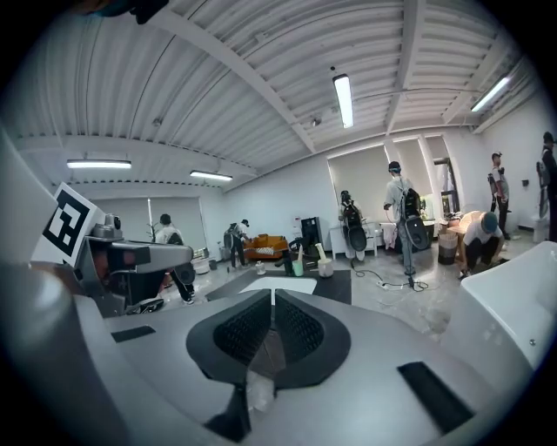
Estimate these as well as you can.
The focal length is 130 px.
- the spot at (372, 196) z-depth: 108 inches
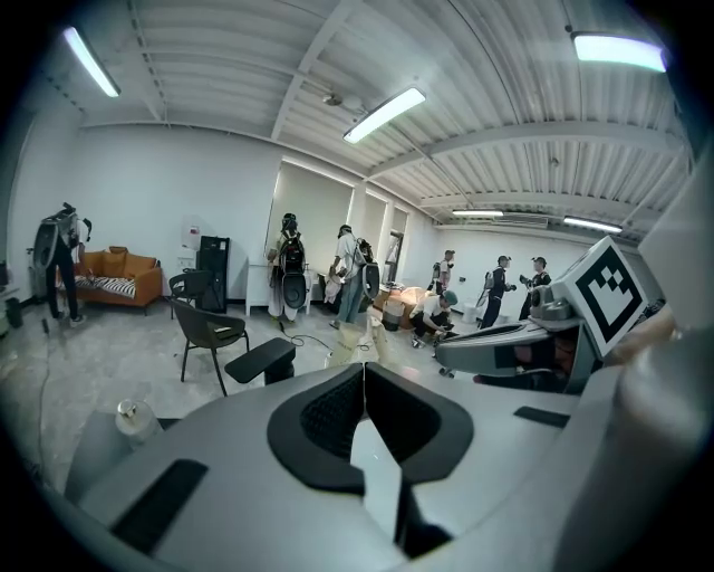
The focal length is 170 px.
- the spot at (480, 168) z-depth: 80 inches
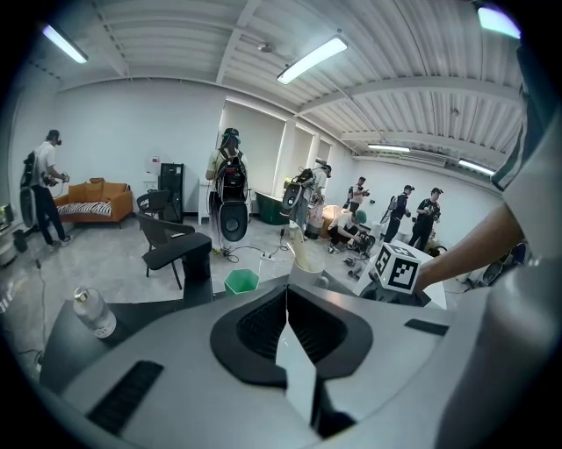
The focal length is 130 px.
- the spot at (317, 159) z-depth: 150 inches
